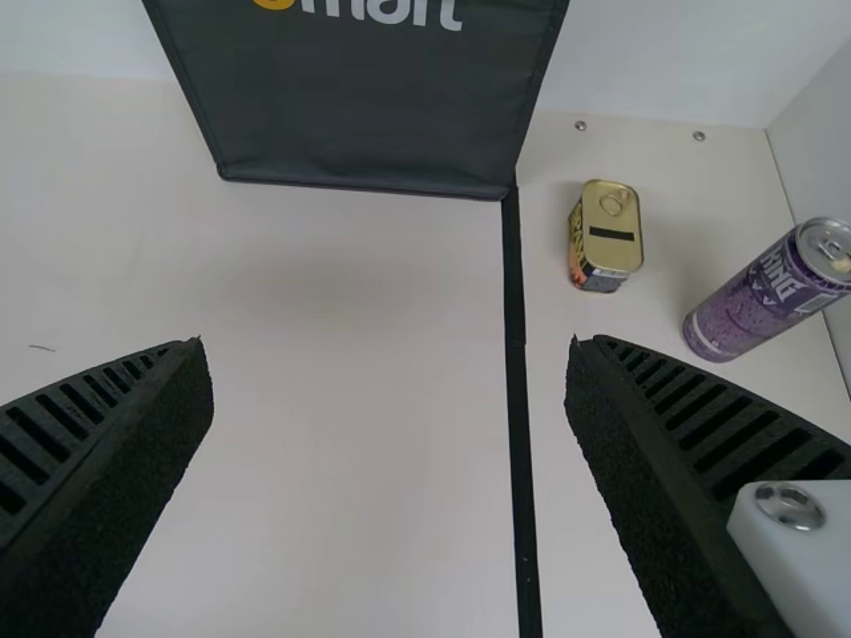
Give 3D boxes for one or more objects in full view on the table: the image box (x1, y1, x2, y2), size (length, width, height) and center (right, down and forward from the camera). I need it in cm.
1. rectangular tin can: [568, 179, 644, 294], [10.4, 6.1, 4.7], [16.7, -7.5, 50.3] cm

